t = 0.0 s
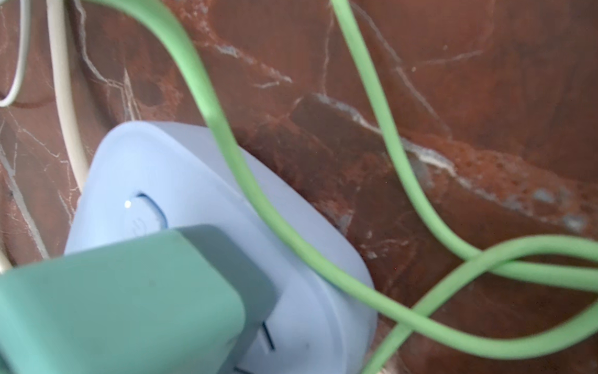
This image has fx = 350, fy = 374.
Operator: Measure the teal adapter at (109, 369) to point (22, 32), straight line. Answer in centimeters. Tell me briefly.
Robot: roughly 18.8 cm
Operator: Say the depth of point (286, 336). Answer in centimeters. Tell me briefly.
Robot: Depth: 8.0 cm.
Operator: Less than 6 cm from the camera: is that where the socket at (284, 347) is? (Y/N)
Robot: N
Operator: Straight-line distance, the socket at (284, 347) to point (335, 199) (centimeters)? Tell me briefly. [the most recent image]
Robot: About 4.3 cm.
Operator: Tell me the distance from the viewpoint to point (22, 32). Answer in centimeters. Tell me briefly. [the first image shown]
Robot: Approximately 17.2 cm.
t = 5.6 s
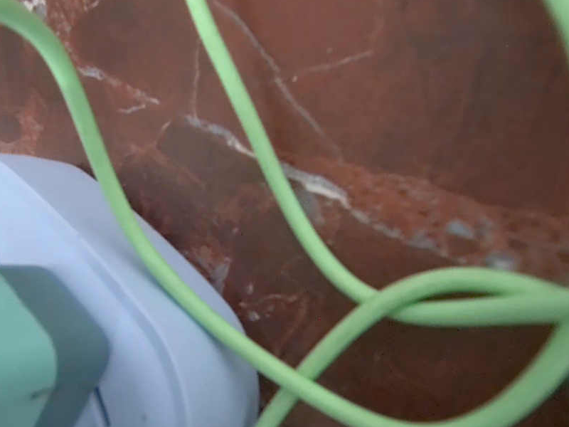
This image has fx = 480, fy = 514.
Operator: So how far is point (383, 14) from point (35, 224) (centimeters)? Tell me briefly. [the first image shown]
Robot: About 19.4 cm.
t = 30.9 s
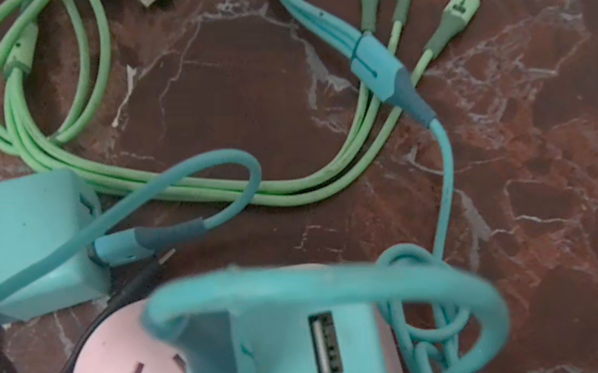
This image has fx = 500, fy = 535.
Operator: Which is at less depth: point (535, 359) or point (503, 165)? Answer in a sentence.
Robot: That's point (535, 359).
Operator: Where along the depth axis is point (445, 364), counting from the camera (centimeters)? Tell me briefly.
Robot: 14.9 cm or so.
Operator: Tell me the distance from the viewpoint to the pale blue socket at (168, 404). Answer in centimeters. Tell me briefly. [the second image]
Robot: 7.8 cm from the camera.
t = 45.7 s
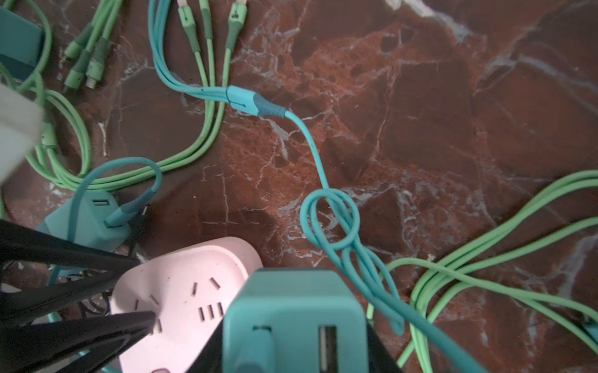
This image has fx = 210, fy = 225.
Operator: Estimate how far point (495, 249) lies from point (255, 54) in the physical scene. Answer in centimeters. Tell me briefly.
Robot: Roughly 19.8 cm.
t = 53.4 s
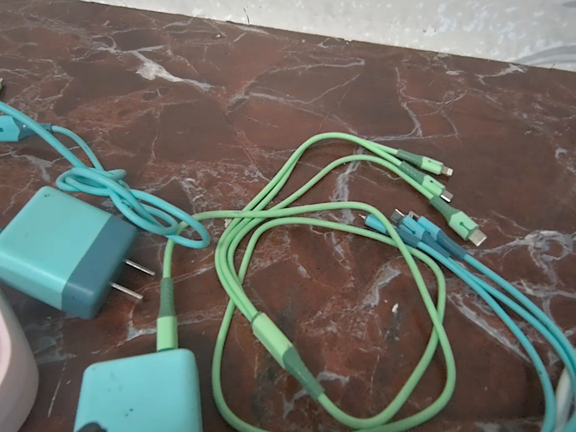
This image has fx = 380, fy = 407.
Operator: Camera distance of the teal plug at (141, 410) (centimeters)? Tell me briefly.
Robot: About 13.4 cm from the camera.
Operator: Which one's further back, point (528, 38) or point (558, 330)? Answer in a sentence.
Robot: Point (528, 38) is deeper.
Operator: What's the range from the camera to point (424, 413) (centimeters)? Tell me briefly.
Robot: Around 16.1 cm.
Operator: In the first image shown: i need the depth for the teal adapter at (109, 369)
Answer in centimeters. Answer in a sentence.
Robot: The teal adapter at (109, 369) sits about 4.5 cm away.
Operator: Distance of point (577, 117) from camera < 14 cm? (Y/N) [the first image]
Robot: Y
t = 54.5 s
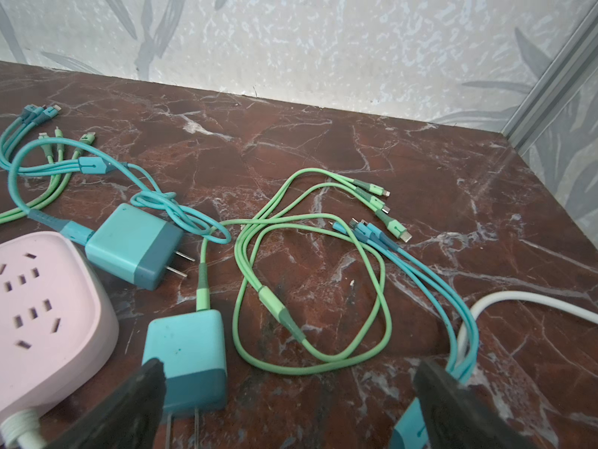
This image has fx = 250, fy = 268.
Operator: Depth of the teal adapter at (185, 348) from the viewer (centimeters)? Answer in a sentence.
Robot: That's 13.1 cm.
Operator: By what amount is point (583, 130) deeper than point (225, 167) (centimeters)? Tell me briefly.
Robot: by 7.2 cm
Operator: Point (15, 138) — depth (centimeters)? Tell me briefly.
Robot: Somewhere near 25.3 cm.
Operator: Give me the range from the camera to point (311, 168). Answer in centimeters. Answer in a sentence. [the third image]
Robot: It's about 20.1 cm away.
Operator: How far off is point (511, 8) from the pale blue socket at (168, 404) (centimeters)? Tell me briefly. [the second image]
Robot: 8.3 cm or so.
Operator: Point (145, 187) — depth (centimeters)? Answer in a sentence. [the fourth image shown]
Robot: The depth is 16.7 cm.
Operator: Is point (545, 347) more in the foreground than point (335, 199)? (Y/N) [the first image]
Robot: Y
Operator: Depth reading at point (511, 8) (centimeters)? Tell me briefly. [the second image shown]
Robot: Roughly 8.9 cm from the viewpoint.
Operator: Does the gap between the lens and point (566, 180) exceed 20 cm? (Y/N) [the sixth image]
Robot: Y
